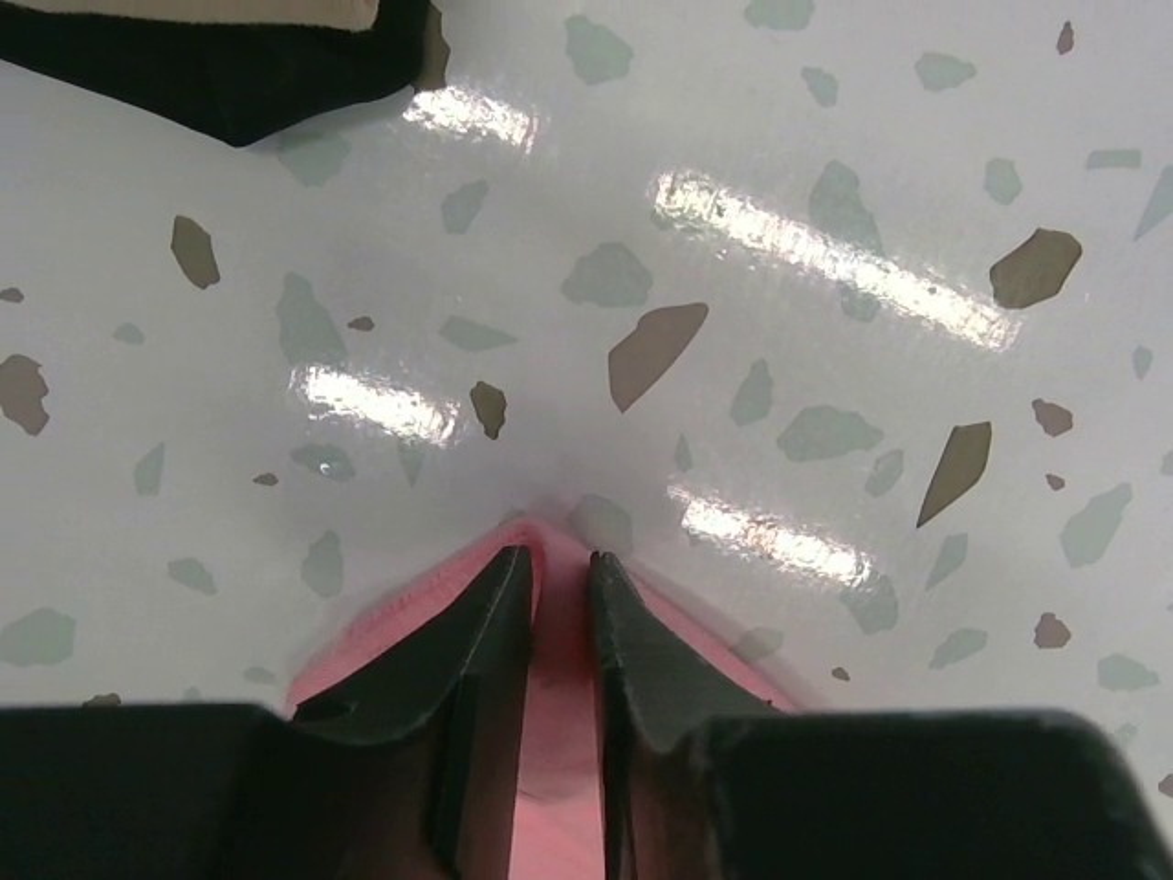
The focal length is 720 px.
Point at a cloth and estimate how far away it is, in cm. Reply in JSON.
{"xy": [239, 83], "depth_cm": 11.7}
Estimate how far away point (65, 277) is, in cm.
14.2
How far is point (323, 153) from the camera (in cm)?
13.5
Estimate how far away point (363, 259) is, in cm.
14.2
